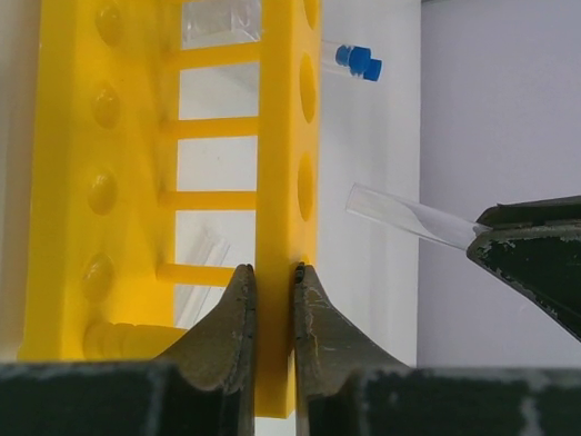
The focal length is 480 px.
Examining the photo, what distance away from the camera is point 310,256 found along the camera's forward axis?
16.1 centimetres

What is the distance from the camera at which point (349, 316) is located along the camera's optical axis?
1.623 ft

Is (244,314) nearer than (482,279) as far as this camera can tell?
Yes

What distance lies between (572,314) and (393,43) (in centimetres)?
58.8

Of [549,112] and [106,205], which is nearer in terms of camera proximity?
[106,205]

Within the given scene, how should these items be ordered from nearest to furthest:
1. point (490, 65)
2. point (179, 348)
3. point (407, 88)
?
1. point (179, 348)
2. point (407, 88)
3. point (490, 65)

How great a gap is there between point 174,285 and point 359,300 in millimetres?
334

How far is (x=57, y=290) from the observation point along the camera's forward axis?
0.504ft

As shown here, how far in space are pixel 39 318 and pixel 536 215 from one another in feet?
0.584

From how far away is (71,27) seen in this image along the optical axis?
15.9cm

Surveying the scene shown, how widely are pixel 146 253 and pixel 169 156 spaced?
1.86 inches

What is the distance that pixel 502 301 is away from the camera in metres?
0.808

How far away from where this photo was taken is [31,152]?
17.2cm

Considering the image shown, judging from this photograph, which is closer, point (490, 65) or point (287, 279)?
point (287, 279)

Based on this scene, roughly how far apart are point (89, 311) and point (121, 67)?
3.70 inches

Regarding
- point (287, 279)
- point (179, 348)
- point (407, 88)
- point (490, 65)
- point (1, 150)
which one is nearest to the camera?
point (179, 348)

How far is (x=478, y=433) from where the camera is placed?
3.1cm

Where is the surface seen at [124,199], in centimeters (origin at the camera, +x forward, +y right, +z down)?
(18.7, -6.6, -0.7)

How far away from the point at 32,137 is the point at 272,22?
0.100 m

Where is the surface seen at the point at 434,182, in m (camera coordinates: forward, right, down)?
(0.878, 0.264, -0.064)

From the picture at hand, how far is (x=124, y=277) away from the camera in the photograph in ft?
0.614

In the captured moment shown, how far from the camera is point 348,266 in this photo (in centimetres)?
49.1

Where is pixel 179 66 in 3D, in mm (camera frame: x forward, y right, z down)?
(216, -51, -69)
